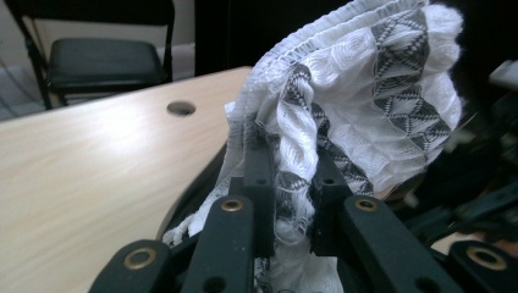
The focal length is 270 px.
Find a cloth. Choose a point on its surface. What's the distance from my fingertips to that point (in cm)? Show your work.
Where the fingertips would meet: at (281, 164), depth ≈ 11.4 cm
Cloth: at (367, 104), depth ≈ 9.9 cm
Ahead = object depth - fingertip depth = 9.9 - 11.4 = -1.5 cm
Right of the fingertips ≈ 3.1 cm
Down from the fingertips ≈ -2.3 cm
Straight-line distance = √(ahead² + right² + down²) = √((-1.5)² + 3.1² + (-2.3)²) = 4.1 cm
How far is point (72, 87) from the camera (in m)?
0.90
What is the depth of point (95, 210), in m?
0.29
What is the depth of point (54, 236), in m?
0.26
